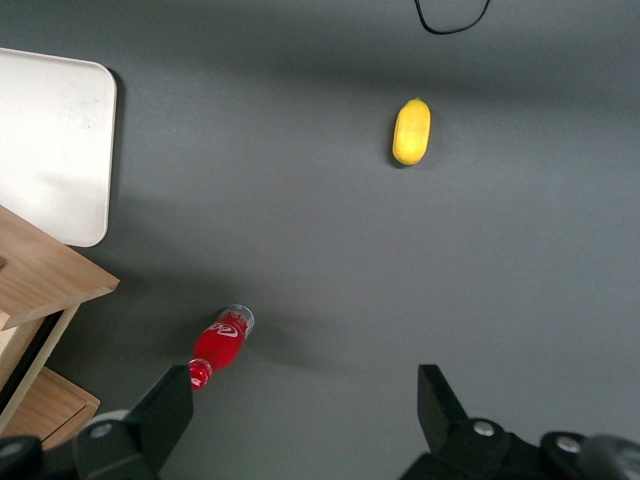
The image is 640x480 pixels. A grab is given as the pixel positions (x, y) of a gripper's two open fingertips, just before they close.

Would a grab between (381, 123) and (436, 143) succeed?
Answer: Yes

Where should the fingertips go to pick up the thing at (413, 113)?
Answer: [[386, 130], [431, 136]]

